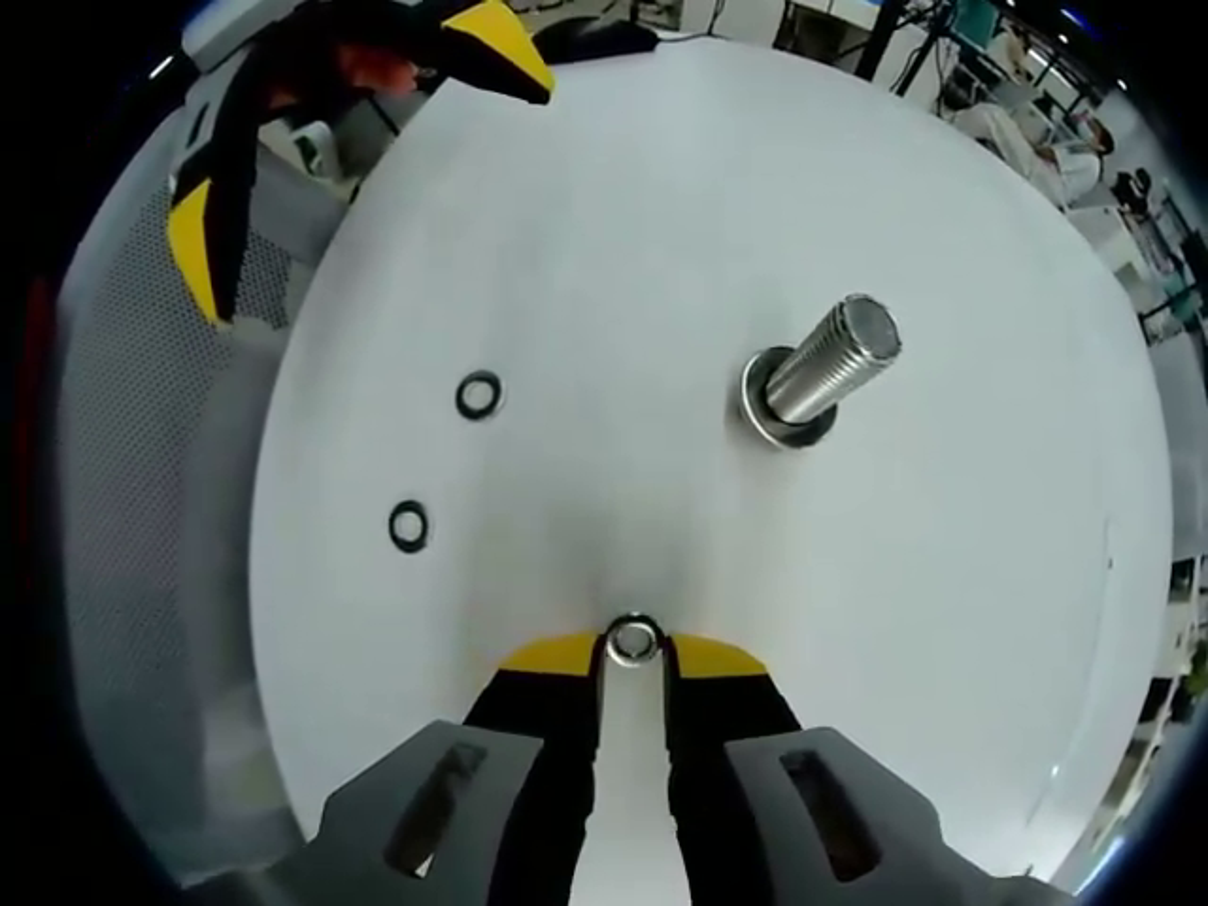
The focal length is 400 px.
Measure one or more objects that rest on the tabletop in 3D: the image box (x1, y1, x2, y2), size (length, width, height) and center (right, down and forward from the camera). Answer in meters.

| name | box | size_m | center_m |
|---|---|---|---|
| silver metal bolt | [740, 294, 902, 449] | [0.033, 0.024, 0.066] | [0.057, -0.020, 0.104] |

